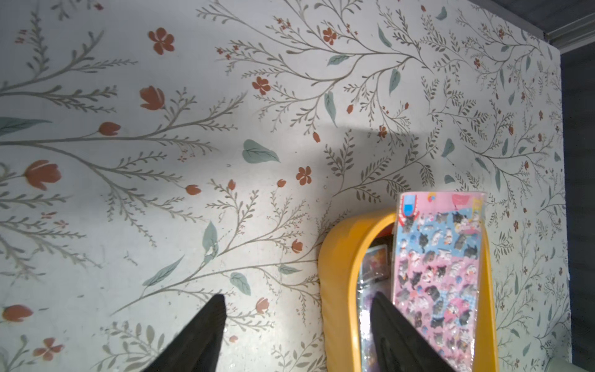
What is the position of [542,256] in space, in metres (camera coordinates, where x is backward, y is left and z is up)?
(-0.382, -0.451, -0.121)

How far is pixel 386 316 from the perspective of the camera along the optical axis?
7.9 cm

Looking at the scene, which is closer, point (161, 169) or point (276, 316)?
point (161, 169)

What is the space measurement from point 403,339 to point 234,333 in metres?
0.142

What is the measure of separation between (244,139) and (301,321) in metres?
0.158

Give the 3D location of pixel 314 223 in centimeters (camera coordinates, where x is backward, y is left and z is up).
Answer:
(-19.4, -1.6, -3.3)

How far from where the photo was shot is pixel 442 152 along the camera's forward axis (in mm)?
272

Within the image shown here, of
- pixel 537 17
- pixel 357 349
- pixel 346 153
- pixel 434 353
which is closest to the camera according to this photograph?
pixel 434 353

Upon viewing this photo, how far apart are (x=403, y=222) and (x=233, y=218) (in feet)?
0.409

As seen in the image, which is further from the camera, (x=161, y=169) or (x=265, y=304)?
(x=265, y=304)

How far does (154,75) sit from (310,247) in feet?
0.573

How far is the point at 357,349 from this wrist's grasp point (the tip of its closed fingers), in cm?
6.0

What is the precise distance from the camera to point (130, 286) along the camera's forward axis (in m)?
0.138

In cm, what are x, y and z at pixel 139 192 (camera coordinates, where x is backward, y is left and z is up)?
(-14.1, 10.6, -0.4)

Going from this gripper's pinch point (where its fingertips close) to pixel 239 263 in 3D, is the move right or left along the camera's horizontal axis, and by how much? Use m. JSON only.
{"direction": "left", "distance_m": 0.046}

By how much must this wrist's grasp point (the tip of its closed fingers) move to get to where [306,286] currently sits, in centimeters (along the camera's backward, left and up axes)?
(-9.5, -0.8, -3.6)

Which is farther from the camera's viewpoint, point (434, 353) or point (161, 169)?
point (161, 169)

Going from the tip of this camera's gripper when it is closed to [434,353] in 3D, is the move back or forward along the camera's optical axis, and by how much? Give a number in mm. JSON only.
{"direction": "back", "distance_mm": 32}

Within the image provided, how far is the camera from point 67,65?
0.127 metres

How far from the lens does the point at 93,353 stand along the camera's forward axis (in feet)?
0.426

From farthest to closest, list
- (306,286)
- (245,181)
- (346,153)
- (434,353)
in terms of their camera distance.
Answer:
(346,153), (306,286), (245,181), (434,353)

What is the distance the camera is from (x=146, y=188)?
0.466ft

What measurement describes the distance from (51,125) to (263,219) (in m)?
0.141

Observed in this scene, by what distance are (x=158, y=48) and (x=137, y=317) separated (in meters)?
0.173

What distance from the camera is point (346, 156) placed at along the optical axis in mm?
210

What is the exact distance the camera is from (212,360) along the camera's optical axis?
82 mm

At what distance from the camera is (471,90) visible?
30.1 centimetres
